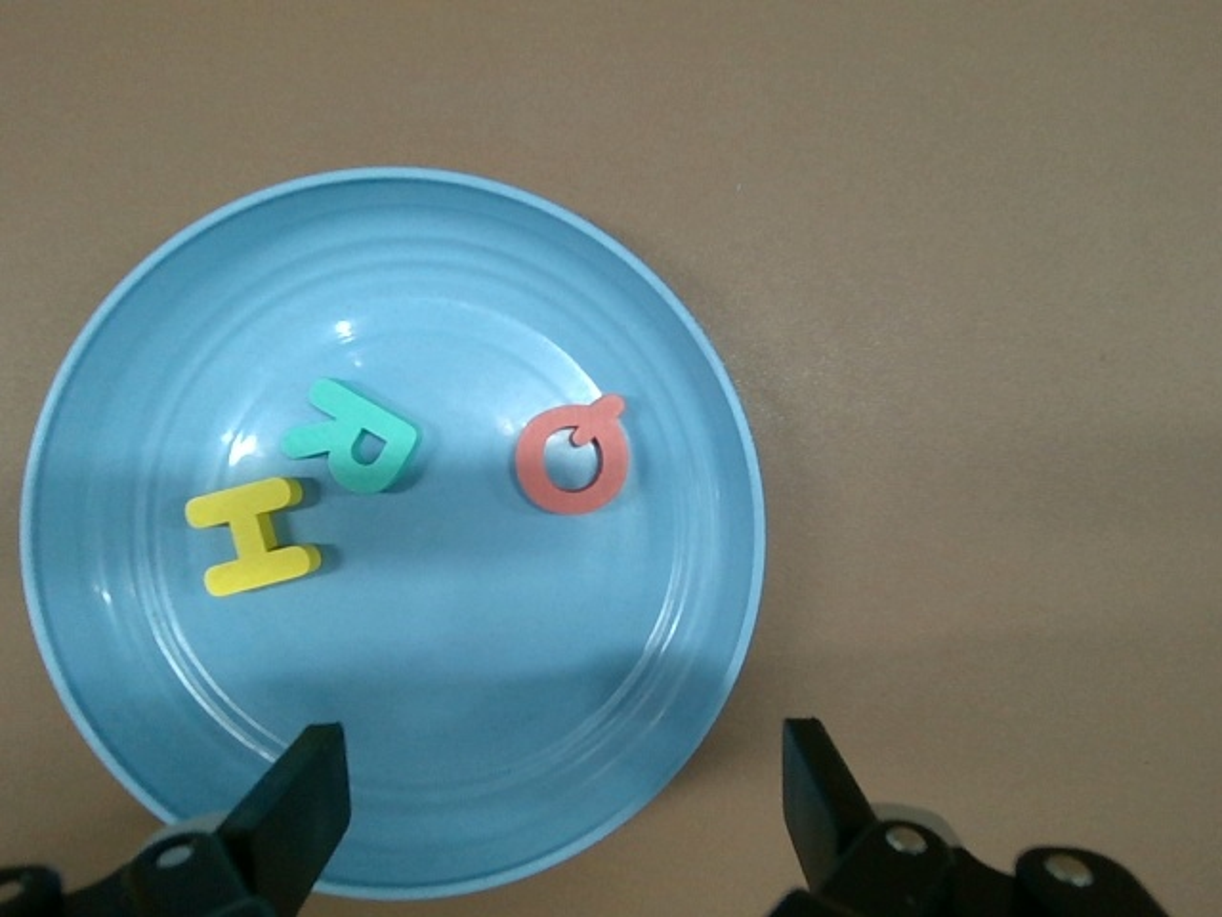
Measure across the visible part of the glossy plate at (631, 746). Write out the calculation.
Real size ≈ 19.6 cm
Edges: (58, 376), (735, 682)
Size in pixels = √((735 - 58)² + (682 - 376)²) = 743 px
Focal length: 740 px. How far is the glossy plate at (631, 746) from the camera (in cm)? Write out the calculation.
Distance from the camera = focal length × real size / size in pixels = 740 × 19.6 / 743 = 19.5 cm
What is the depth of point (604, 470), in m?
0.213
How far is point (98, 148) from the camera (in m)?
0.217
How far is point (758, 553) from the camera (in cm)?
20.0
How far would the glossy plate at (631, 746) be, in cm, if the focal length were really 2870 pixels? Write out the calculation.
Distance from the camera = focal length × real size / size in pixels = 2870 × 19.6 / 743 = 75.7 cm
